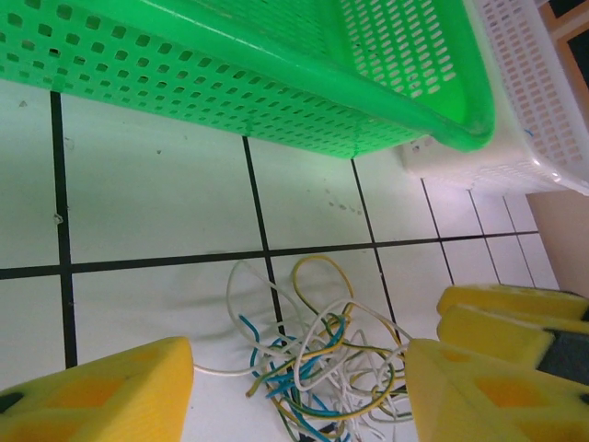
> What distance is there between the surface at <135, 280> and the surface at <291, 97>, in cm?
11.0
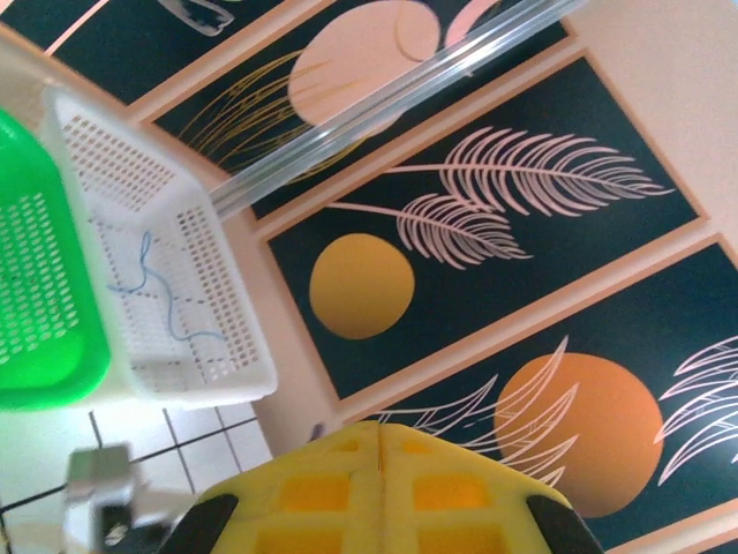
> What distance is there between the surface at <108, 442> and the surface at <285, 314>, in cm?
38.4
